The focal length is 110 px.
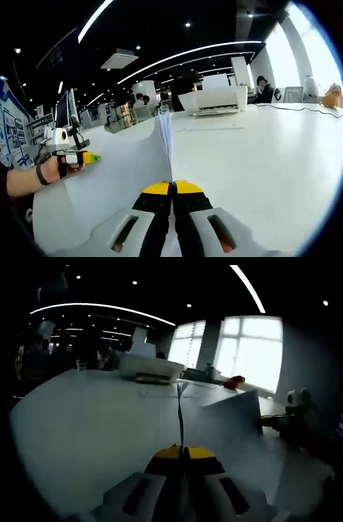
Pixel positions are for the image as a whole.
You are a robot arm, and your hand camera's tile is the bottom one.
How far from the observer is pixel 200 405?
41.3 centimetres

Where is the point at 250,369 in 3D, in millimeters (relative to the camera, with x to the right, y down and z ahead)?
(1544, -541, 2168)

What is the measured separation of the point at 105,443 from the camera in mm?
122

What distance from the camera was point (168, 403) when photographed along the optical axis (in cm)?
35.5

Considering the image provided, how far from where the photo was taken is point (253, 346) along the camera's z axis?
2.061 metres

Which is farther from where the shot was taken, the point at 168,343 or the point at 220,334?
the point at 168,343

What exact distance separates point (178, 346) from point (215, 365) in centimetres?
201.5

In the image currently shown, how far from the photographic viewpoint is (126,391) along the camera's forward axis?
14.55 inches

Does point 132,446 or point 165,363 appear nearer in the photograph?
point 132,446

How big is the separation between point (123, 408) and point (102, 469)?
0.181m

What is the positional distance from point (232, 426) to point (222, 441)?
0.060 m

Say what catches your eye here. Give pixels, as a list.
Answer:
- papers (231, 415)

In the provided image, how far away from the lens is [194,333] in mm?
3557

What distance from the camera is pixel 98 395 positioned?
0.272 meters

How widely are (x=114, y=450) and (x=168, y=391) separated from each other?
0.407 meters

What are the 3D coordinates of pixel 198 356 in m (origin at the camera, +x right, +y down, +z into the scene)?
(0.505, -1.159, 3.352)

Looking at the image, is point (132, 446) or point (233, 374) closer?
point (132, 446)

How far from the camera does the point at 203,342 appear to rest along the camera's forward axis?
10.506 feet
